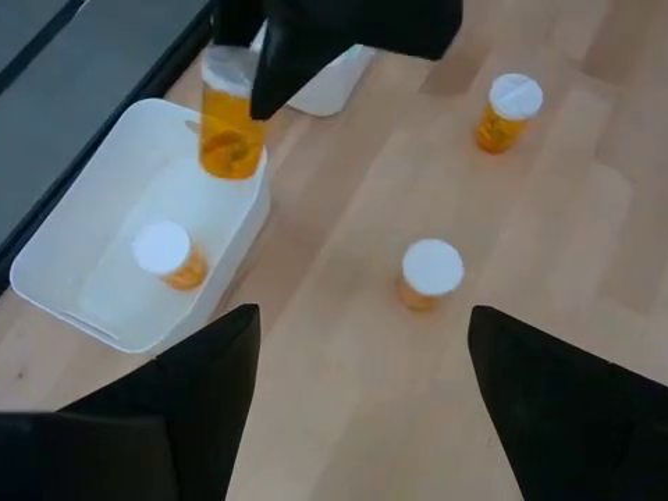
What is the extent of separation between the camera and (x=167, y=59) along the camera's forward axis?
1.619 feet

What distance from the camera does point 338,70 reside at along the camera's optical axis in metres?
0.419

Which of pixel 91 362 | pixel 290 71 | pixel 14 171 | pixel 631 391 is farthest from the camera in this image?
pixel 14 171

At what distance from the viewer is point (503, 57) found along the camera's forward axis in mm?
515

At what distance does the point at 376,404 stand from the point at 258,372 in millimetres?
104

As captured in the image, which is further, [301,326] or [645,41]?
[645,41]

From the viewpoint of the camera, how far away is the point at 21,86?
5.103 ft

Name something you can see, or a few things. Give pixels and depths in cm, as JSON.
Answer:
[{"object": "white cap", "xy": [230, 67], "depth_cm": 25.2}]

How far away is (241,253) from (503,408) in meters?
0.335

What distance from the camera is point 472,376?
0.386 meters

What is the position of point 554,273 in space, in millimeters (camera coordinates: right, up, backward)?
(203, -21, -420)

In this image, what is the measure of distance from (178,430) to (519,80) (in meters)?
0.440

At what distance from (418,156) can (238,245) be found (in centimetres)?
20.8

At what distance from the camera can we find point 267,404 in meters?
0.377

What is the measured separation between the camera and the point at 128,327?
39.6cm

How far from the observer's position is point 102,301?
1.332ft

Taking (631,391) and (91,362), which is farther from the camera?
(91,362)

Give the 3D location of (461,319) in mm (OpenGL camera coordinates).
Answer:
(113, -62, -405)
